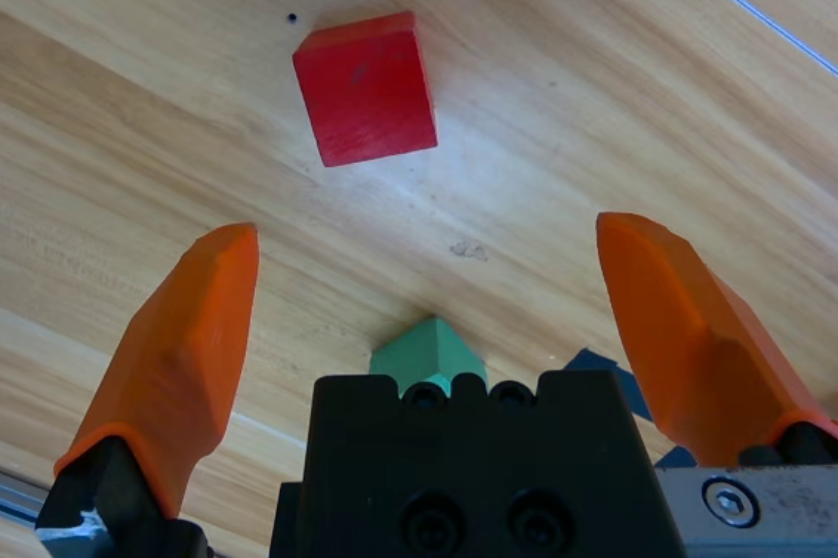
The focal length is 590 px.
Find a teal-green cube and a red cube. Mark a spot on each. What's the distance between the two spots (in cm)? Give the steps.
Teal-green cube: at (428, 358), depth ≈ 24.9 cm
Red cube: at (364, 88), depth ≈ 18.6 cm
Offset in the image plane ≈ 10.6 cm
Depth offset = 24.9 − 18.6 = 6.3 cm
Distance = √(offset in the image plane² + depth offset²) = √(10.6² + 6.3²) = 12.3 cm
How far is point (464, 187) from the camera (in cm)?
24.5
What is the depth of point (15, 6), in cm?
21.8
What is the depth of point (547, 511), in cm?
6.4
